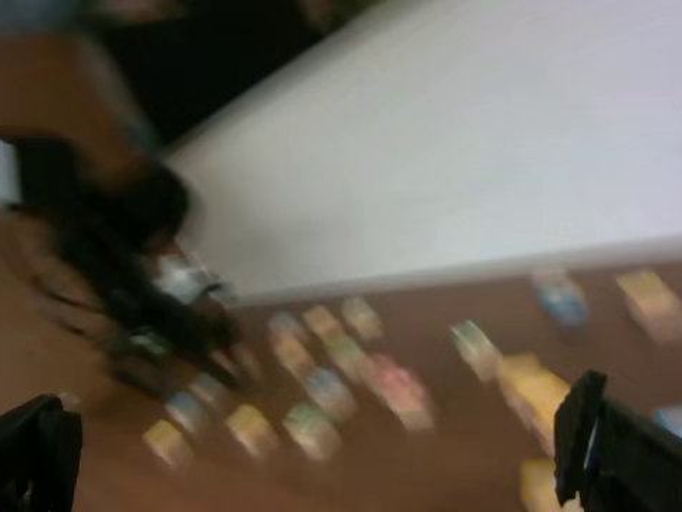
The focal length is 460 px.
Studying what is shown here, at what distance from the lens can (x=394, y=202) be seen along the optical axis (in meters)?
0.744

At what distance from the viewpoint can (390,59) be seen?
25.06 inches

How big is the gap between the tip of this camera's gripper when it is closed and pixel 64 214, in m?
0.350

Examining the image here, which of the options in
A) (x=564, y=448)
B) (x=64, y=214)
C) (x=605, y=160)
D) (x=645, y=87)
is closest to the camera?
(x=564, y=448)

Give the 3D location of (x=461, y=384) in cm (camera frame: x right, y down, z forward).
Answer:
(12.0, 13.0, 48.2)

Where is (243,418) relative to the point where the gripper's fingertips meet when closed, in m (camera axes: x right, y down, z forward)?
(-0.104, 0.155, 0.435)

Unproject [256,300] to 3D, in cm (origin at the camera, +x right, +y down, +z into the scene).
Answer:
(-19.9, 10.4, 106.5)

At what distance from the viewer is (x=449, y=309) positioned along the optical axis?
643mm

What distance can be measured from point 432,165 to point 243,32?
0.412 m

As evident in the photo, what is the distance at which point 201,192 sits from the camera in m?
1.004

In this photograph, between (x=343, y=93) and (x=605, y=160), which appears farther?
(x=343, y=93)

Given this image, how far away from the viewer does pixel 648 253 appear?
577 mm

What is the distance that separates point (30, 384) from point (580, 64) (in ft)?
3.424

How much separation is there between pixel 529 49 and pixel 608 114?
114 millimetres

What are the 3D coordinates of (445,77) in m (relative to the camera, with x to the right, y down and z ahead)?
(0.133, -0.231, 0.611)

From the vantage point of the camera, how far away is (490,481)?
36.0cm

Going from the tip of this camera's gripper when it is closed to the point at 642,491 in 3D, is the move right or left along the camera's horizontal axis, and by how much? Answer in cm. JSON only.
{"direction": "right", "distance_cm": 5.6}

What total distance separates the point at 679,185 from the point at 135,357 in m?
0.610

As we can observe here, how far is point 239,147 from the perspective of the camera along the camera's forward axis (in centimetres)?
87.9

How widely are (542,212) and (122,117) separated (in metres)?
0.905

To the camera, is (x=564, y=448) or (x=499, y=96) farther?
(x=499, y=96)

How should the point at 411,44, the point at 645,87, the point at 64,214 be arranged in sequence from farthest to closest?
1. the point at 411,44
2. the point at 645,87
3. the point at 64,214

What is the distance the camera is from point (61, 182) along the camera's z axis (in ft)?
1.170

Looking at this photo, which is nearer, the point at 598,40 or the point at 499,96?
the point at 598,40

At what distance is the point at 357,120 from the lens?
27.87 inches

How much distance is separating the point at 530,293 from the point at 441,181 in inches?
7.80

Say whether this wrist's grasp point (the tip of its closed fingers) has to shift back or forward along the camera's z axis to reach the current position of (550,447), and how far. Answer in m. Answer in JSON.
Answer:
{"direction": "forward", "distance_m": 0.271}
